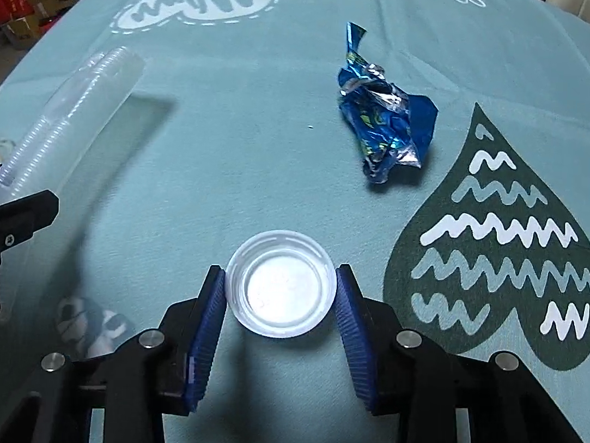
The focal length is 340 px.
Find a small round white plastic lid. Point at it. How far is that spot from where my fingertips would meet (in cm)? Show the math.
Where the fingertips would meet: pixel (281, 289), depth ≈ 12.9 cm
Small round white plastic lid: pixel (280, 289), depth ≈ 12.0 cm
Forward = object depth - fingertip depth = 12.0 - 12.9 = -0.9 cm
Right of the fingertips ≈ 0.0 cm
Down from the fingertips ≈ -0.3 cm
Distance = √(forward² + right² + down²) = √((-0.9)² + 0.0² + (-0.3)²) = 0.9 cm
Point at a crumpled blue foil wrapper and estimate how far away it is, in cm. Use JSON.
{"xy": [383, 120], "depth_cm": 16.6}
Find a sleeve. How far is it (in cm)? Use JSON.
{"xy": [78, 103], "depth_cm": 15.8}
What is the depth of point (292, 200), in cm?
16.8
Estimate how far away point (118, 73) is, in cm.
17.4
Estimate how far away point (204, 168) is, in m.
0.181
